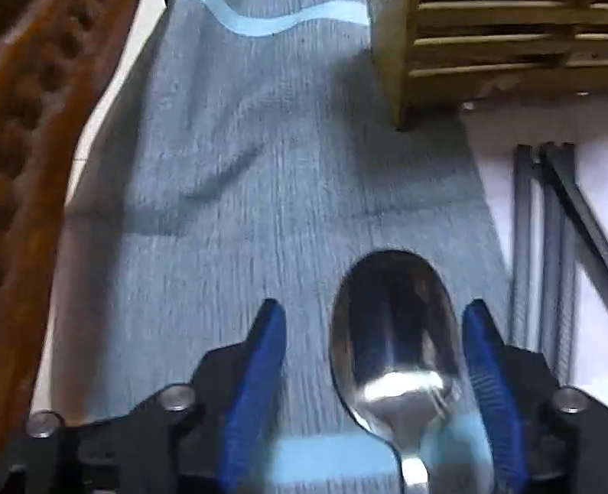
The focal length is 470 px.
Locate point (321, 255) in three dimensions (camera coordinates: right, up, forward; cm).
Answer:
(0.6, -0.3, 16.5)

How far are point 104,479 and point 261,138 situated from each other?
145 millimetres

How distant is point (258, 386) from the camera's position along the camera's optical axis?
0.101 metres

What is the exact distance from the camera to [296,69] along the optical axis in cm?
20.4

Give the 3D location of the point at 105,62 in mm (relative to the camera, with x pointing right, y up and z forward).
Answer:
(-62, 53, 126)

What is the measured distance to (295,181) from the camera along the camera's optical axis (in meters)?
0.180

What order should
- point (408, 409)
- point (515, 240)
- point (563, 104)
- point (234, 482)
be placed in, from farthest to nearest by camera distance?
point (563, 104) → point (515, 240) → point (408, 409) → point (234, 482)

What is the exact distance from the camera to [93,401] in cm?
12.7

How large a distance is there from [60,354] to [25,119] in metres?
0.071

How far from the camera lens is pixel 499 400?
0.279 ft

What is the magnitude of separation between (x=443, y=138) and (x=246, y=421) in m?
0.142

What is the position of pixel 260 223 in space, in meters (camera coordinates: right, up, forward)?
(-0.016, 0.008, 0.172)

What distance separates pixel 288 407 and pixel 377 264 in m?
0.053

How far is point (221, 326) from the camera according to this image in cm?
15.5

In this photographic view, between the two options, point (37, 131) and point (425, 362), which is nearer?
point (37, 131)

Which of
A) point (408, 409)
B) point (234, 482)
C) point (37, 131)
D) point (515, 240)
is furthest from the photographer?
point (515, 240)

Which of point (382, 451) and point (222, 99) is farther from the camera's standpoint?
point (222, 99)

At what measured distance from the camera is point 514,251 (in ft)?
0.521

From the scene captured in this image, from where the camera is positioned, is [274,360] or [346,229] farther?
[346,229]

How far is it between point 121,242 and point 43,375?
59 mm

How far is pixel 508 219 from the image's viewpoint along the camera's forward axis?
0.166 metres

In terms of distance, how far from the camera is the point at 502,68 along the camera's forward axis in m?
0.161

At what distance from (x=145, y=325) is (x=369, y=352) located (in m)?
0.075
